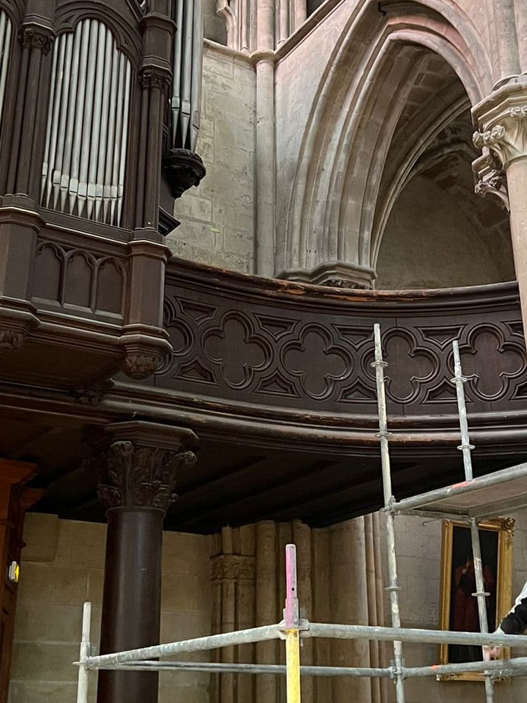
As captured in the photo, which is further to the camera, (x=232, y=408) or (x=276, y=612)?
(x=276, y=612)

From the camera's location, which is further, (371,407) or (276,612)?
(276,612)

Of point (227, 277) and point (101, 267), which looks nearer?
point (101, 267)

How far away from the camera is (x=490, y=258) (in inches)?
637

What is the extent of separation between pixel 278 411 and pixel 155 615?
174 cm

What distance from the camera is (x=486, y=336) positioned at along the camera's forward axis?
28.6ft

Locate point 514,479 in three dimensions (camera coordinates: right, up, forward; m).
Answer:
(1.37, -0.69, 5.95)

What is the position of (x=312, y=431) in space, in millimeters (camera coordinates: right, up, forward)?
(371, -596, 8185)

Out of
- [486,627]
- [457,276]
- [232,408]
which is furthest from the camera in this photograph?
[457,276]

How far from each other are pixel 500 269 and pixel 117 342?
412 inches

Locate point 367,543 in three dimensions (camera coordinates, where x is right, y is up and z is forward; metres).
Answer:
(1.05, -1.94, 11.13)

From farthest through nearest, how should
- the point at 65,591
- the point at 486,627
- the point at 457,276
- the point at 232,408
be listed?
the point at 457,276
the point at 65,591
the point at 232,408
the point at 486,627

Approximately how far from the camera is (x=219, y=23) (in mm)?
13942

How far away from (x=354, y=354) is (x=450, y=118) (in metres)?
5.51

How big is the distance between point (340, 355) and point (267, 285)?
827 millimetres

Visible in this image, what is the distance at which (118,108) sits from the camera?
7.44m

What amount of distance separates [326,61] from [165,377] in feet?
19.4

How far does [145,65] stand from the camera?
761 cm

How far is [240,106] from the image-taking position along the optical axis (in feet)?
43.2

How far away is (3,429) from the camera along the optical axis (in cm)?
784

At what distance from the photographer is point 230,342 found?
813cm

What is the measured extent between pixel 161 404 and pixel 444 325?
2.59 metres

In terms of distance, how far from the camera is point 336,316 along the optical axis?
8.70 meters
